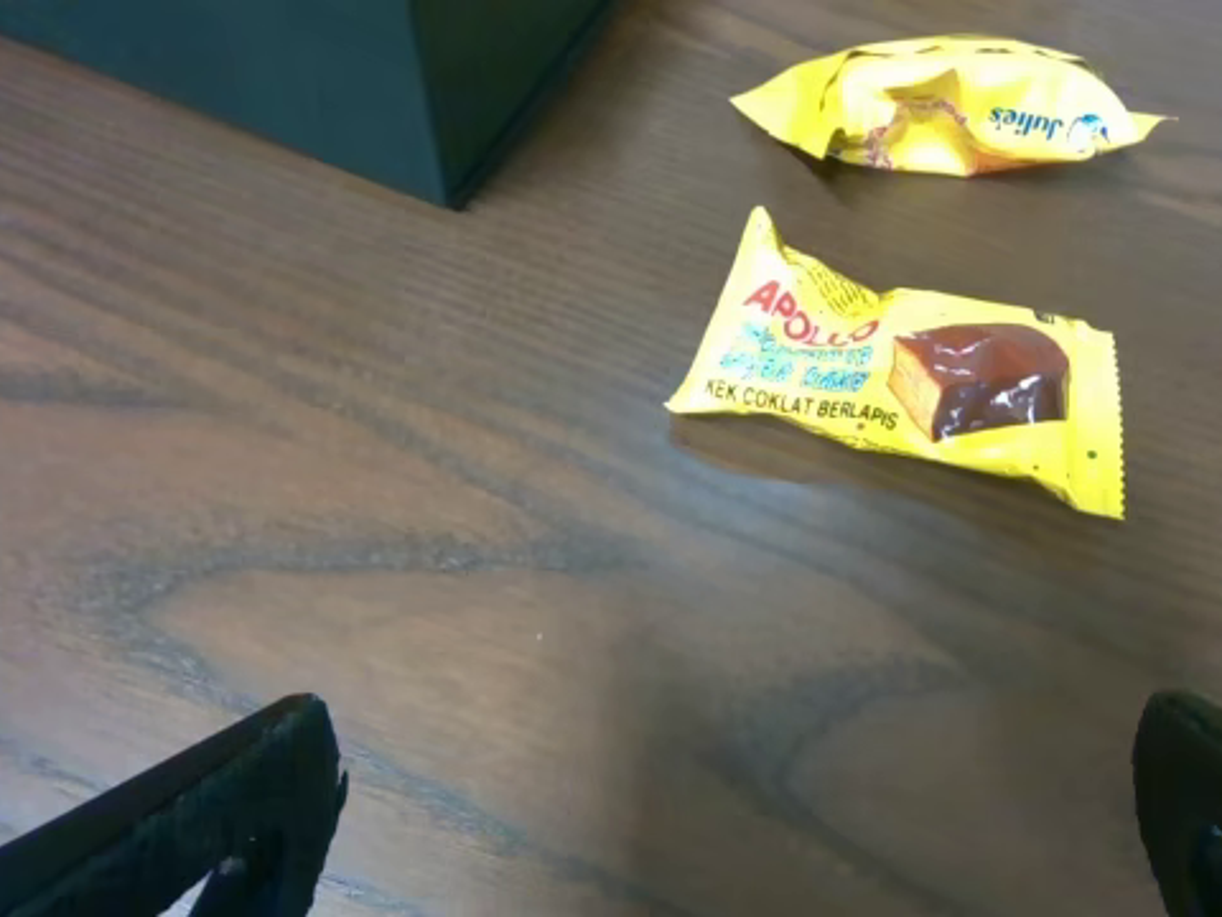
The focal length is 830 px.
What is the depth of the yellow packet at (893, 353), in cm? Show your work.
Physical span: about 10.2 cm
Edge pixels: (716, 310), (1117, 408)
Span in pixels = sqrt((1117 - 716)^2 + (408 - 310)^2) = 413 px
Depth = focal length * physical span / span in pixels = 830 * 10.2 / 413 = 20.5 cm
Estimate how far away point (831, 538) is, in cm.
19.9
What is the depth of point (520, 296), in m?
0.219
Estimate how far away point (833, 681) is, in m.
0.183
